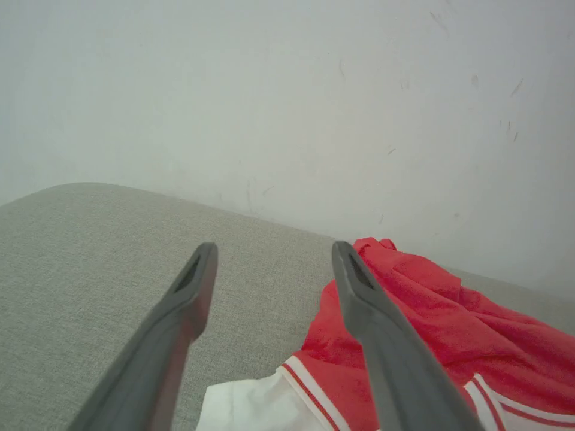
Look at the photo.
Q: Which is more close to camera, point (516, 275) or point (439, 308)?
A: Point (439, 308).
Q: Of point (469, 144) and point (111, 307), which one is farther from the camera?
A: Point (469, 144).
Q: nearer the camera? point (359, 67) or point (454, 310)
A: Point (454, 310).
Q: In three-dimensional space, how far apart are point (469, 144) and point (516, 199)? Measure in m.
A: About 0.134 metres.
